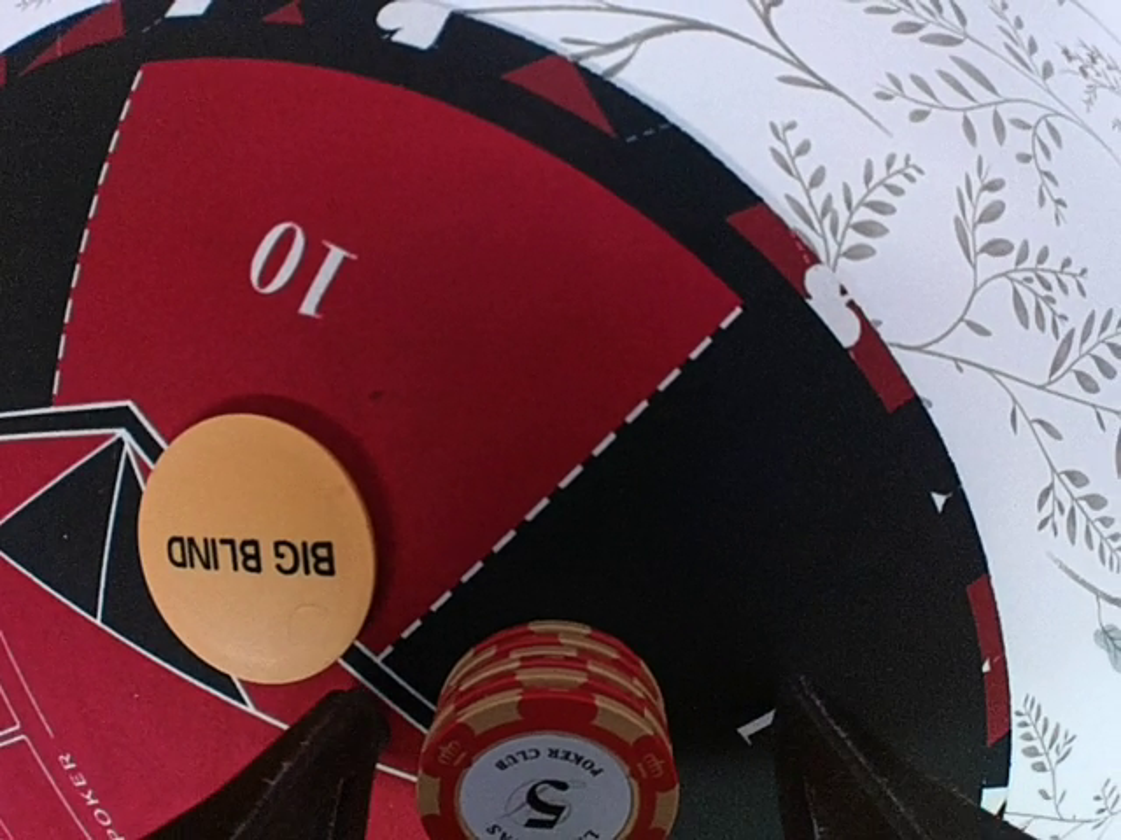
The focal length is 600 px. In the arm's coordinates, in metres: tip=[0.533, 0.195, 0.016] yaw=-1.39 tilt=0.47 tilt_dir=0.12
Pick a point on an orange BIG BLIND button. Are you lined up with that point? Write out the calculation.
Orange BIG BLIND button: at (254, 520)
Going straight down, the gripper lands at: (571, 723)
Offset right in the image ≈ -0.053 m
Offset up in the image ≈ 0.036 m
Image right, in the arm's axes = (cos(yaw), sin(yaw)) = (cos(-1.39), sin(-1.39)) = (0.180, -0.984)
Image up, in the arm's axes = (-sin(yaw), cos(yaw)) = (0.984, 0.180)
Move = offset right × image right + offset up × image up = -0.053 × (0.180, -0.984) + 0.036 × (0.984, 0.180) = (0.026, 0.059) m
New position = tip + move = (0.533, 0.195) + (0.026, 0.059) = (0.559, 0.254) m
Length of the move = √(0.026² + 0.059²) = 0.064 m
Lined up (within 0.02 m)? 0.064 ≥ 0.02, so no
